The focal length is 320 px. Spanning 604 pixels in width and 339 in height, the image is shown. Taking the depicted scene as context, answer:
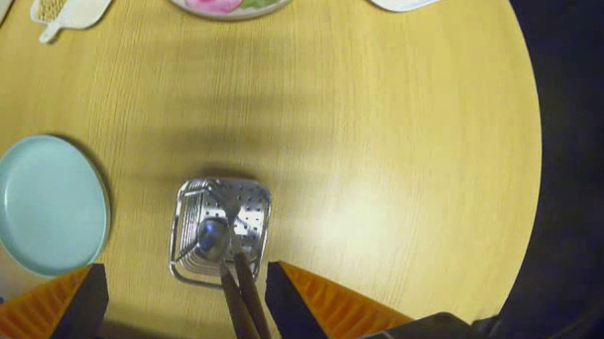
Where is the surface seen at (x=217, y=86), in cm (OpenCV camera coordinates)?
(-9.1, -10.6, 34.3)

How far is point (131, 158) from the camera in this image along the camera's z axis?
1.098 ft

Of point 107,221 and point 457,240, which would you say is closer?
point 107,221

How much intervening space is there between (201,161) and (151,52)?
17.0 cm

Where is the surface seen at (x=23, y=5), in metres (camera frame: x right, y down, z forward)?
(-0.439, -0.325, 0.325)

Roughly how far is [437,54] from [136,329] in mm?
548

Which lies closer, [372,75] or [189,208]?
[189,208]

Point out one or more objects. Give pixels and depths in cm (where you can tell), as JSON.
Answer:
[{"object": "pale green plate", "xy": [50, 205], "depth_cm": 32.0}, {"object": "wire cutlery holder", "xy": [221, 227]}, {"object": "round wooden table", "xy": [390, 104], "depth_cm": 35.2}]

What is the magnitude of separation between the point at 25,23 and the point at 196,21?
0.308 m

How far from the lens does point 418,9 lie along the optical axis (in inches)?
14.40

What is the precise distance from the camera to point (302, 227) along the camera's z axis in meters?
0.340

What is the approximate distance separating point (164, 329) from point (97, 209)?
0.640 ft

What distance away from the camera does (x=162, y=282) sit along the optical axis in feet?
1.100

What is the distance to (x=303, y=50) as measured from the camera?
35.0 cm

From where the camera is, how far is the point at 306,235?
1.114 ft

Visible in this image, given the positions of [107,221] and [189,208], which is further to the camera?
[107,221]

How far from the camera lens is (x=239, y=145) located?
341mm

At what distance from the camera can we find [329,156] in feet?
1.130
